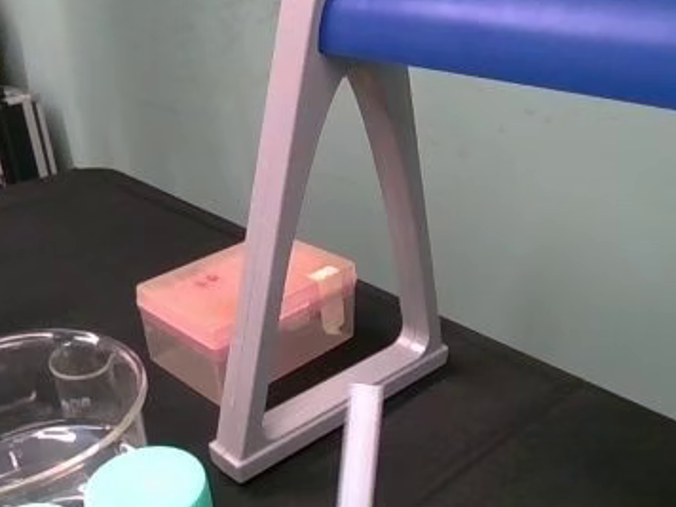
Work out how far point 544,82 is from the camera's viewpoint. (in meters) 0.257 meters
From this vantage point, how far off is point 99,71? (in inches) 56.5 inches
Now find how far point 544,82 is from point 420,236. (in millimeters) 170 millimeters
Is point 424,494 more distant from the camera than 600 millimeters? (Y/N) N
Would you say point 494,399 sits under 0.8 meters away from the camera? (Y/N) Y
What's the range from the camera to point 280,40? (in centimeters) 32.7 centimeters
